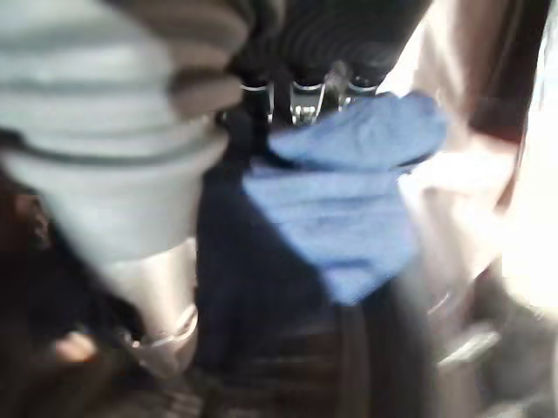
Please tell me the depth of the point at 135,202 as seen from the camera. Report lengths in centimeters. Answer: 7
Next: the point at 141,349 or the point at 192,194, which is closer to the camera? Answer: point at 192,194
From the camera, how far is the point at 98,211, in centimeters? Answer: 7
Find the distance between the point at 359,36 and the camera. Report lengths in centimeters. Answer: 8
